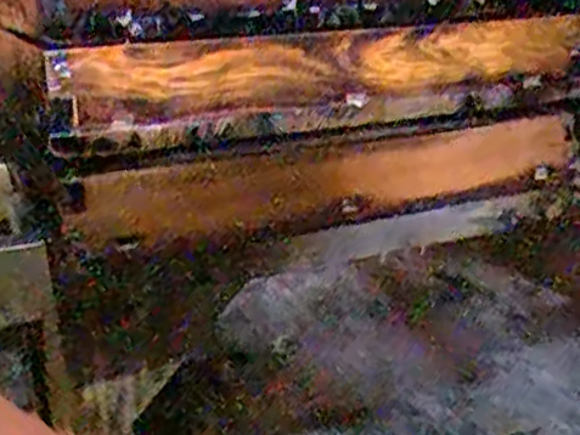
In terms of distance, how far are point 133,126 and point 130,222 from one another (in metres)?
0.082

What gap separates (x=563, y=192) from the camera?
930mm

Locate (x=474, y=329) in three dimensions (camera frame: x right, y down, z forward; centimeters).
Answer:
(23.8, 14.5, 102.7)

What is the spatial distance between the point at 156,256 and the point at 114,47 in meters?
0.182

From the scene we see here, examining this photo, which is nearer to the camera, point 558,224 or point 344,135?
point 344,135

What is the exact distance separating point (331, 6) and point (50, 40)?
0.248 metres

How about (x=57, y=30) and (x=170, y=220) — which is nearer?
(x=57, y=30)

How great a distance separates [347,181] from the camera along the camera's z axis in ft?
2.504

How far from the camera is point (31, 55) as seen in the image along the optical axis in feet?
2.031

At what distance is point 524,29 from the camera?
0.773 meters

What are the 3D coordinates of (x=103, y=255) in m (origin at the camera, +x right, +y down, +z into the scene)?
(-0.158, 0.033, 0.672)

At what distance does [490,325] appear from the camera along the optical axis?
3.361 feet

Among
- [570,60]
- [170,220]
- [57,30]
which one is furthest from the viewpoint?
[570,60]

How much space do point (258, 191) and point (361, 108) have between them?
125mm

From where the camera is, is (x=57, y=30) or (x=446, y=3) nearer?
(x=57, y=30)

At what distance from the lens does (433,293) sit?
1.005 meters

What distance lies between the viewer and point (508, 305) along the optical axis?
40.18 inches

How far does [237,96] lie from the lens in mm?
691

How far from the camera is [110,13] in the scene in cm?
63.0

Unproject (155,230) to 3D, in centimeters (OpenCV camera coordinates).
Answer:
(-11.7, 1.1, 68.5)

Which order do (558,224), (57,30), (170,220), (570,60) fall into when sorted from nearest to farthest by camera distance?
(57,30), (170,220), (570,60), (558,224)

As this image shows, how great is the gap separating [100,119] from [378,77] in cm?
26.0

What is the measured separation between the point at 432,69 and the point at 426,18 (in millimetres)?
49
